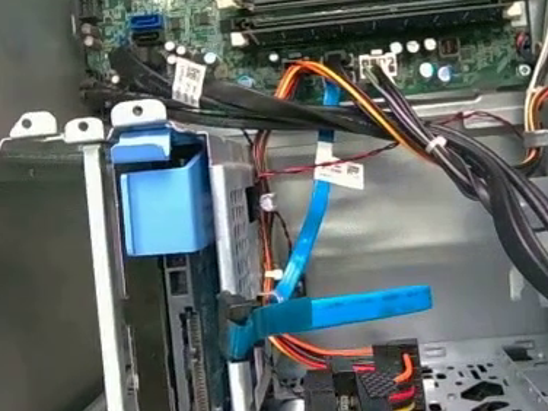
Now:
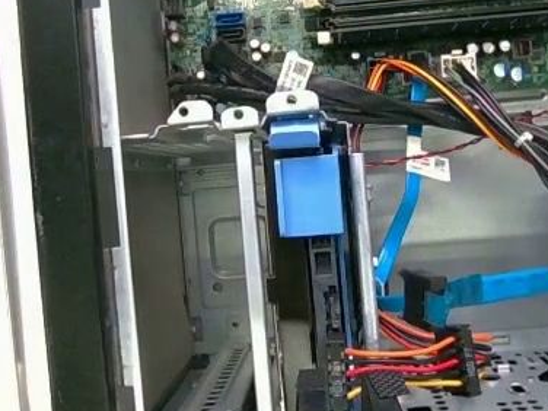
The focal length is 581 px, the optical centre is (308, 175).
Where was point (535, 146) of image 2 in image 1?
[448, 151]
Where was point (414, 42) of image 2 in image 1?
[337, 42]
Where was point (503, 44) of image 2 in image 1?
[428, 42]
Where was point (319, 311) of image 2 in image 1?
[176, 334]
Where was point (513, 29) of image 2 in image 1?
[440, 27]
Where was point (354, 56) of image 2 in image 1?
[272, 57]
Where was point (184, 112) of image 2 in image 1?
[27, 125]
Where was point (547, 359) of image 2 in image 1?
[477, 373]
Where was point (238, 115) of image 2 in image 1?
[83, 127]
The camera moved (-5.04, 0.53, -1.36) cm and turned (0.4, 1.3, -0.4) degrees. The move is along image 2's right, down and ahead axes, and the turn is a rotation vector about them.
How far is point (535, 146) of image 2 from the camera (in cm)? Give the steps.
Same point in image 1: (448, 151)
Lens distortion: small
Without the rotation = (448, 151) rotated by (-0.4, -1.3, 0.4) degrees = (434, 156)
Shift in x = 434 - 535 = -101 px
Pixels from centre = 434 - 308 = 126 px
Depth = (focal length * move right - pixels from centre * move ahead) / shift = (581 * (-5.04) - 126 * (-1.36)) / (-101) = (-2928.24 - (-171.36)) / (-101) = -2756.88 / (-101) = 27.3 cm
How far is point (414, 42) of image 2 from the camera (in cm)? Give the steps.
Same point in image 1: (337, 42)
Lens distortion: small
Without the rotation = (337, 42) rotated by (-0.4, -1.3, 0.4) degrees = (325, 47)
Shift in x = 325 - 414 = -89 px
Pixels from centre = 325 - 308 = 17 px
Depth = (focal length * move right - pixels from centre * move ahead) / shift = (581 * (-5.04) - 17 * (-1.36)) / (-89) = (-2928.24 - (-23.12)) / (-89) = -2905.12 / (-89) = 32.6 cm
